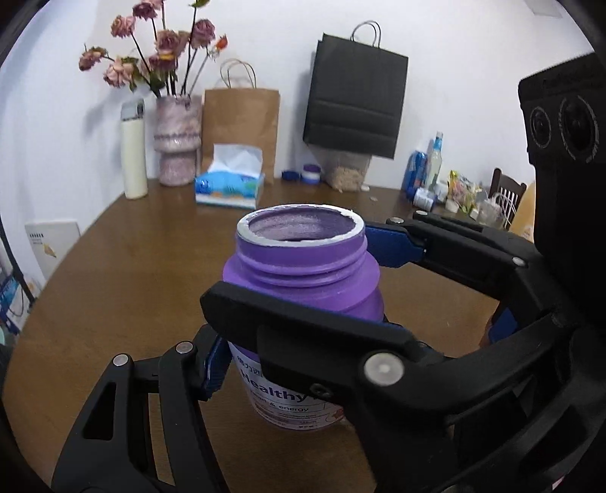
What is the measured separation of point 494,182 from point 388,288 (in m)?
0.992

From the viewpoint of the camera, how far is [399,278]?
33.2 cm

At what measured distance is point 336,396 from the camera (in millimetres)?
37

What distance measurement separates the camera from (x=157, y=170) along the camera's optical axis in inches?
22.42

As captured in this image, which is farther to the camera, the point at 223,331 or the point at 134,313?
the point at 134,313

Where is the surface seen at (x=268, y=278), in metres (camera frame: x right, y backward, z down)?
(-0.009, -0.061, 0.010)

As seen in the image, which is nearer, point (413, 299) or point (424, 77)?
point (413, 299)

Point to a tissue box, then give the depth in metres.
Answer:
[229,182], 0.438 metres

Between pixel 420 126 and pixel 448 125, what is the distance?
0.518 ft

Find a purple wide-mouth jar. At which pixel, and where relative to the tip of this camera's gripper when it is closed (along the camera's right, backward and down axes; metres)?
(303, 288), offset (0.001, 0.070, -0.022)

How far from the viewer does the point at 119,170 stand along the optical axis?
0.547 meters

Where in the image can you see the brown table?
[125,266]

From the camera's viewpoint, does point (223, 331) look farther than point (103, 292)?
No

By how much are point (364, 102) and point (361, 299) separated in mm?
600

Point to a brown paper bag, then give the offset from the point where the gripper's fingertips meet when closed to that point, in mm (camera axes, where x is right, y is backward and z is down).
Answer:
[242,125], offset (-151, -413, -335)

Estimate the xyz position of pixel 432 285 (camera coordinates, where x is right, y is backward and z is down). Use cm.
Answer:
(20.9, -32.5, 7.1)

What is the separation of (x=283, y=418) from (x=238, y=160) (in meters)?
0.478

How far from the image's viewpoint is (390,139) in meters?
0.566

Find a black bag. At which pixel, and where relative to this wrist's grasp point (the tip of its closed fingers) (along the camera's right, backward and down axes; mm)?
(356, 106), offset (142, -387, -379)

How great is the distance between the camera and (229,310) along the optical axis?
0.054 meters

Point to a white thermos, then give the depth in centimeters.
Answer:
(133, 152), 39.6 centimeters

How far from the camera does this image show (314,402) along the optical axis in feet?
0.246

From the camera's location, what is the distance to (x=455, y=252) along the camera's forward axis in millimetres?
85
